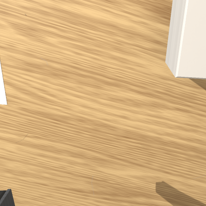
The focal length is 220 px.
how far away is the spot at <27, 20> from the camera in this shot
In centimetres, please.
16 centimetres.

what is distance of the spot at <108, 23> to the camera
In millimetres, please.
156 millimetres.

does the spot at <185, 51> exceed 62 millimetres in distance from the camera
Yes.

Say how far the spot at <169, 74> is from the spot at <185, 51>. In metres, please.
0.05 metres.

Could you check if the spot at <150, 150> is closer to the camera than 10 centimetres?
No.

